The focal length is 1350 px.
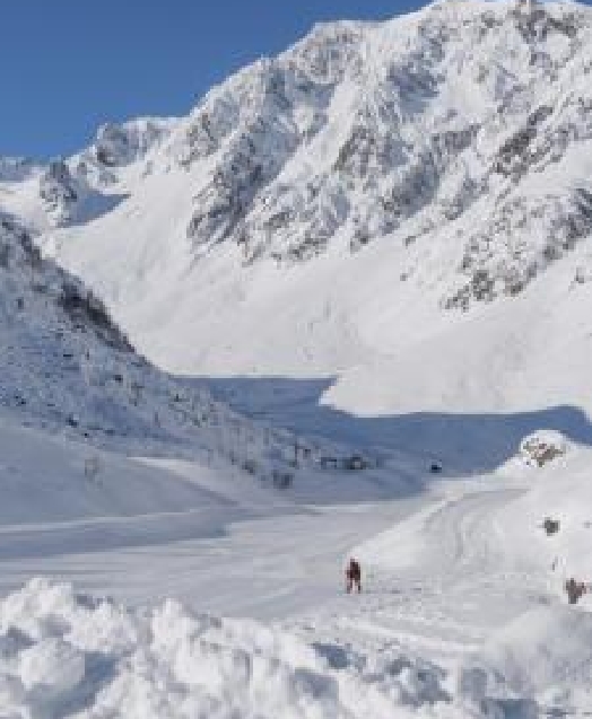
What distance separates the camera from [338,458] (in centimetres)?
7894

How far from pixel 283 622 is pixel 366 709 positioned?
14631mm

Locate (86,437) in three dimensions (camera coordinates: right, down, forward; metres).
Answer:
(-9.62, 3.58, 61.84)

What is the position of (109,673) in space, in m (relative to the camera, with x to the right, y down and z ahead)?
(-1.85, 3.11, 13.33)

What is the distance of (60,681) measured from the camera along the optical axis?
517 inches

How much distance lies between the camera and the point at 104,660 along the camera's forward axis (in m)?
13.5

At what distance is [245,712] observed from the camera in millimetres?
12602

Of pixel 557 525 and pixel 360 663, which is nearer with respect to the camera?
pixel 360 663

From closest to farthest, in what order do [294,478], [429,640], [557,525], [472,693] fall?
[472,693]
[429,640]
[557,525]
[294,478]

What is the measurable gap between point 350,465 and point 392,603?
47.8 m

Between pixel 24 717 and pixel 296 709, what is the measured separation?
2647 millimetres

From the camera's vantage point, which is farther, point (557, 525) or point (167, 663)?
point (557, 525)

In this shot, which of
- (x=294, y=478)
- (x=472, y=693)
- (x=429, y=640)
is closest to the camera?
(x=472, y=693)

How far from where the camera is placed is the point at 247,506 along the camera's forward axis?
186 ft

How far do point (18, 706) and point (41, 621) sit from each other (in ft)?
4.79

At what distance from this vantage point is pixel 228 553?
42625 millimetres

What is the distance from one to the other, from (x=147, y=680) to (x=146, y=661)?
11.8 inches

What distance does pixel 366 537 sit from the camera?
47812 mm

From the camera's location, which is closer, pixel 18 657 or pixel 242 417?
pixel 18 657

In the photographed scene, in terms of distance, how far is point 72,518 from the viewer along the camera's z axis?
153 ft

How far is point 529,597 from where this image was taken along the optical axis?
105 feet

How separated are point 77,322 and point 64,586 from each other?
60.2 meters

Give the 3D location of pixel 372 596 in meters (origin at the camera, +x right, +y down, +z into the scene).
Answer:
(1.83, 5.70, 32.38)
